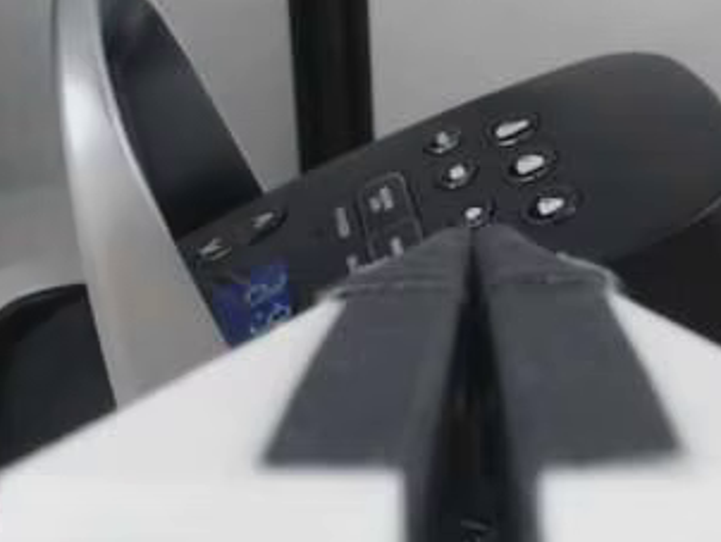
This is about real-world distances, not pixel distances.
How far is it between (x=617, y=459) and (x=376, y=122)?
0.46 m

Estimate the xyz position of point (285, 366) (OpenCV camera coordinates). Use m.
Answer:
(-0.004, 0.005, 0.087)

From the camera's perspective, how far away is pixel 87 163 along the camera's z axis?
22.6 cm

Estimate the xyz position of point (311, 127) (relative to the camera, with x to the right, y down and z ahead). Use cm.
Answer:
(-1.6, -4.7, 50.2)

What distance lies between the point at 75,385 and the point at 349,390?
21.8 cm

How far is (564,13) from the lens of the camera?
0.59 meters

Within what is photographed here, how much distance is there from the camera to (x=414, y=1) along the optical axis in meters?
0.52

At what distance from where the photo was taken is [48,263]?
35.1 cm

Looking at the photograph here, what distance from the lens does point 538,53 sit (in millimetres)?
583

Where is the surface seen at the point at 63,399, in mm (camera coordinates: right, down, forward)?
(-55, 24, 290)

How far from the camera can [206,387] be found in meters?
0.08

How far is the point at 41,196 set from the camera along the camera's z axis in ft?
1.29

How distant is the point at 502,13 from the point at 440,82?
0.127ft

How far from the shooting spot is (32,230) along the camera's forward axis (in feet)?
1.22

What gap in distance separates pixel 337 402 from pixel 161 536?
0.056 feet

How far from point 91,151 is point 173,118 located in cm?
8.6

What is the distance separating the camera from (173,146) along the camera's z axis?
31.4 centimetres
